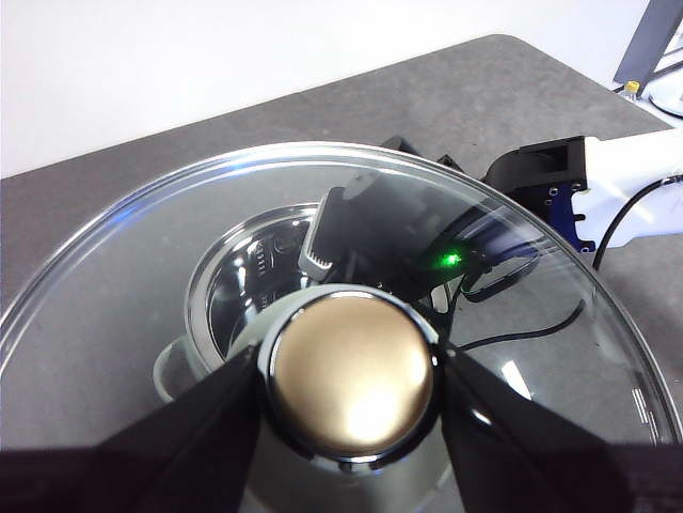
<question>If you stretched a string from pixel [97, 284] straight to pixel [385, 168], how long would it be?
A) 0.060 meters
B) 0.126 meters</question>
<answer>B)</answer>
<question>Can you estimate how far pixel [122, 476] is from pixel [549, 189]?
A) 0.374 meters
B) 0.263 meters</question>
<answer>A)</answer>
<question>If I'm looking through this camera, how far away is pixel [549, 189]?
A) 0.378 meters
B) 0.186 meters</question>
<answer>A)</answer>
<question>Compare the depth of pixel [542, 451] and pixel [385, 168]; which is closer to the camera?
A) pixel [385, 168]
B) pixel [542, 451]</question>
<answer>B)</answer>
